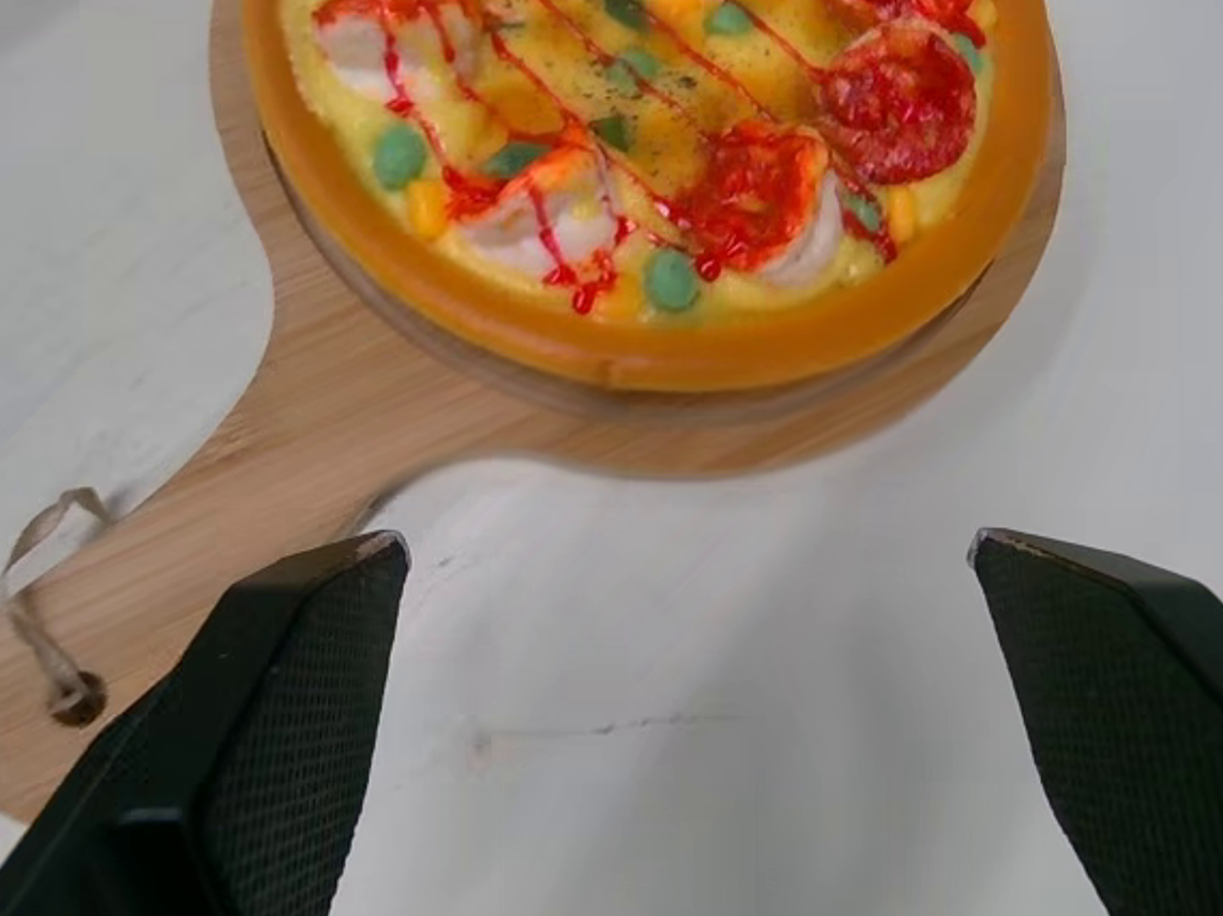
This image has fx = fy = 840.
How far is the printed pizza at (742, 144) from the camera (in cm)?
16.6
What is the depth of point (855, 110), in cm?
16.7
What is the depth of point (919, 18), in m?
0.17
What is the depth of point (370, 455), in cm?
16.3
